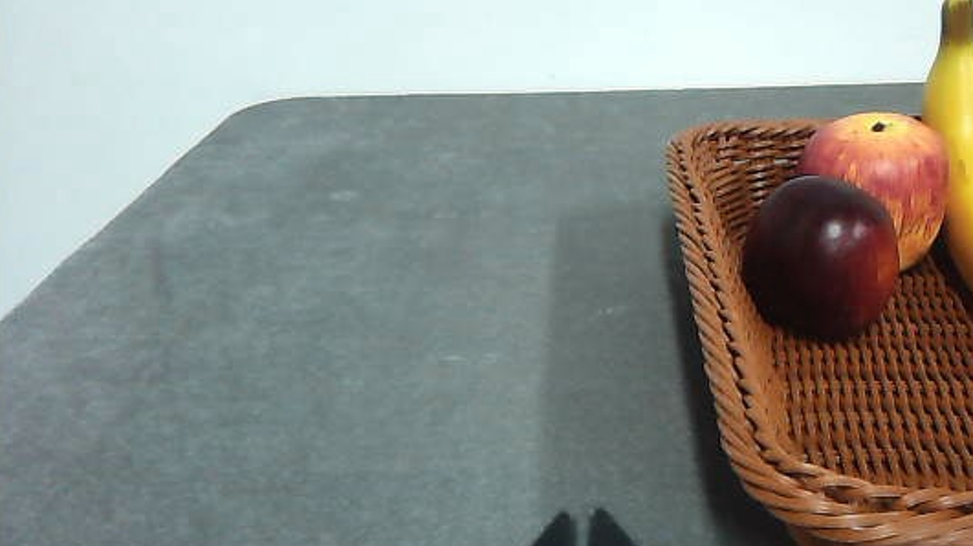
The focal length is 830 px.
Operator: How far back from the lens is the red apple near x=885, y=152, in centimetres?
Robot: 36.1
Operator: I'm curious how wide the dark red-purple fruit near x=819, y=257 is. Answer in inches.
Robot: 2.4
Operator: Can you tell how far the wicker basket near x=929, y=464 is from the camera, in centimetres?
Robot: 28.9
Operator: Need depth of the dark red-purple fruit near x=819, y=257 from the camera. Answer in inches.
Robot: 12.8
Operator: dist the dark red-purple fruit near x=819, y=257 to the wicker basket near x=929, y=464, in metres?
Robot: 0.087
